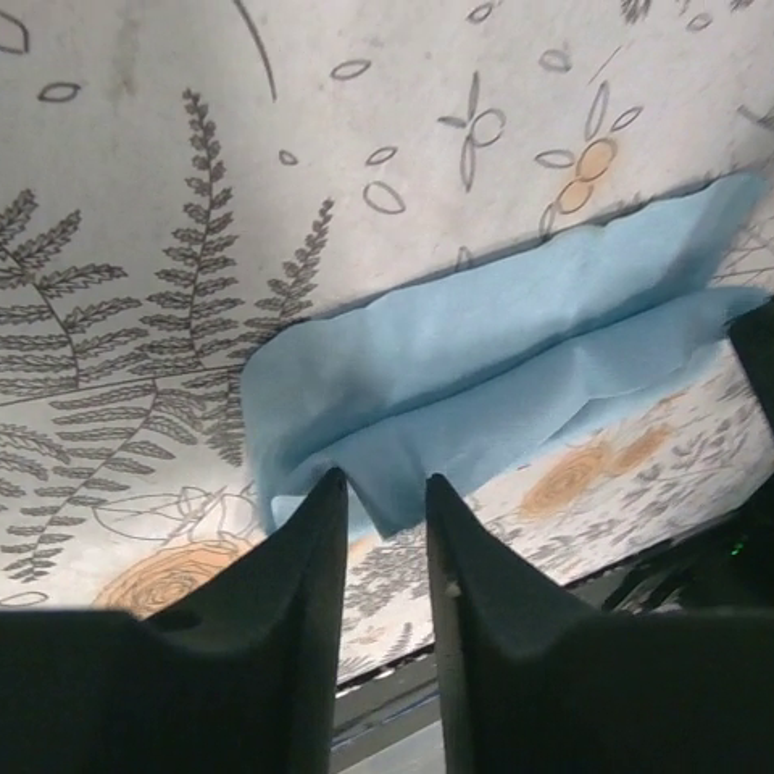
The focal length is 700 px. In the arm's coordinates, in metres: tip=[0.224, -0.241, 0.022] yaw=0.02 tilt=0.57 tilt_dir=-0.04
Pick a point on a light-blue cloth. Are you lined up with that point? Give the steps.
Light-blue cloth: pixel (507, 355)
Spot straight below the gripper: (381, 472)
Offset right in the picture ≈ 0.041 m
Offset up in the picture ≈ 0.003 m
Picture right, in the arm's axes = (cos(yaw), sin(yaw)) = (cos(0.02), sin(0.02)) = (1.000, 0.020)
Picture up, in the arm's axes = (-sin(yaw), cos(yaw)) = (-0.020, 1.000)
Move = offset right · picture right + offset up · picture up = 0.041 · (1.000, 0.020) + 0.003 · (-0.020, 1.000) = (0.041, 0.004) m
Goal = tip + move = (0.224, -0.241) + (0.041, 0.004) = (0.265, -0.237) m
Distance to move = √(0.041² + 0.004²) = 0.041 m
Lined up (within 0.02 m)? 0.041 ≥ 0.02, so no
